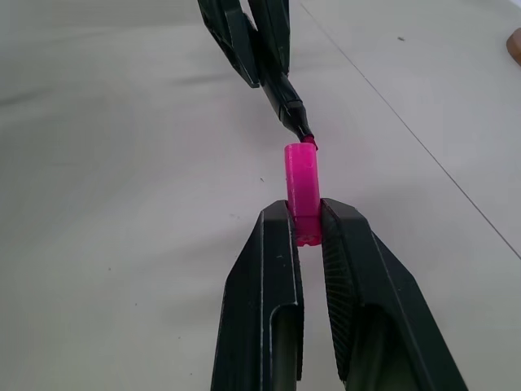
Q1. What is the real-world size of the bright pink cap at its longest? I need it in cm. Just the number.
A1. 3

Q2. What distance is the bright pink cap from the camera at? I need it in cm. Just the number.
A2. 10

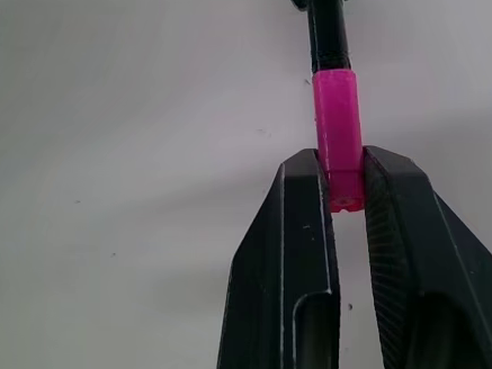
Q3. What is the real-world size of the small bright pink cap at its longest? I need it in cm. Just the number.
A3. 3

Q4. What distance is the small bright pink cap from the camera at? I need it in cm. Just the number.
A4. 10

